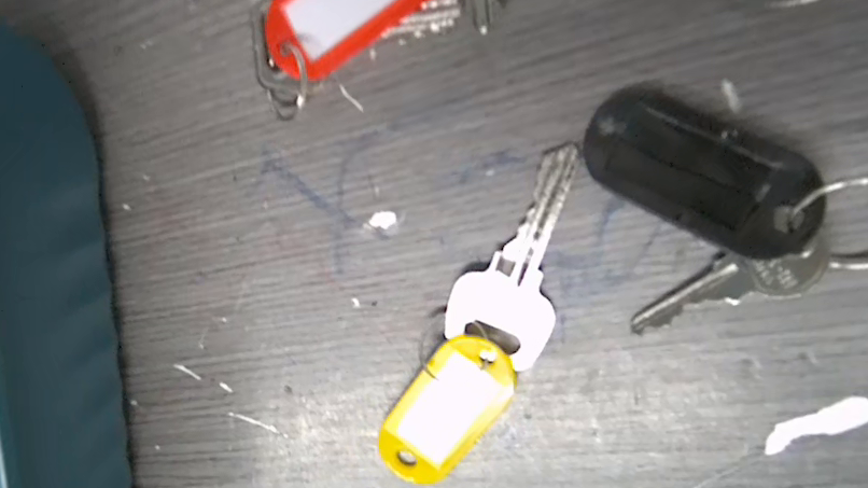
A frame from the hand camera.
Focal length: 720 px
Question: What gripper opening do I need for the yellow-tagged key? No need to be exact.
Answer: 2 centimeters.

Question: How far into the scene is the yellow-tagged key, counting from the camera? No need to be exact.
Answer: 19 centimeters.

